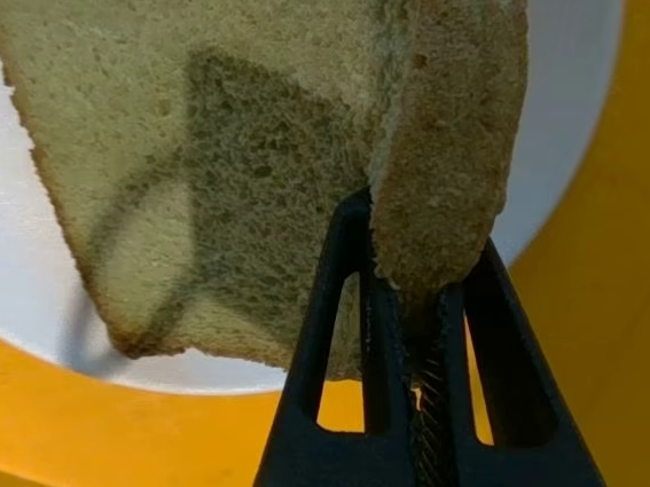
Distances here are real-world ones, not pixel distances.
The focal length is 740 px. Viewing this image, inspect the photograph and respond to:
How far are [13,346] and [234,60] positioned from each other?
12.3 cm

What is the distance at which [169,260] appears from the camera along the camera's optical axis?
0.580 feet

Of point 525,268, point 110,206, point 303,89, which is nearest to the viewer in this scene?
point 303,89

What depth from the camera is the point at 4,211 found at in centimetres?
19.3

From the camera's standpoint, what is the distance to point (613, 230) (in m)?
0.212

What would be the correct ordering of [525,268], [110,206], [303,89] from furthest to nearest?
[525,268] → [110,206] → [303,89]

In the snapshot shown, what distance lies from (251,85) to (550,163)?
0.081 meters

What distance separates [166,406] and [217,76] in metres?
0.117

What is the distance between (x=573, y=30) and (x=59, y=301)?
0.150 metres

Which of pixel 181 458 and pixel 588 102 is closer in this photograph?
pixel 588 102

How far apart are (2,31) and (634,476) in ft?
0.684

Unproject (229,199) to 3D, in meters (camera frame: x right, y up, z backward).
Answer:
(-0.021, 0.010, -0.165)

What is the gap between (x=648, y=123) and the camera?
0.202m

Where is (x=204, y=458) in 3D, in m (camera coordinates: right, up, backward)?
(-0.039, -0.069, -0.237)

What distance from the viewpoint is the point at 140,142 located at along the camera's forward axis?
0.167m

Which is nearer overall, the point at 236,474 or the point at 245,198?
the point at 245,198

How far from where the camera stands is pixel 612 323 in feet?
0.728

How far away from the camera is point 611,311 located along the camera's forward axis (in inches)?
8.69

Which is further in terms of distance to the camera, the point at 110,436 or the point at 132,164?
the point at 110,436

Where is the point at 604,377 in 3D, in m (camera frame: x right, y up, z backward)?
(0.087, -0.042, -0.227)

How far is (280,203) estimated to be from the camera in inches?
6.33

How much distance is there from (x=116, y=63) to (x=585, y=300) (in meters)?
0.148

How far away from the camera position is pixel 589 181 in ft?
0.680
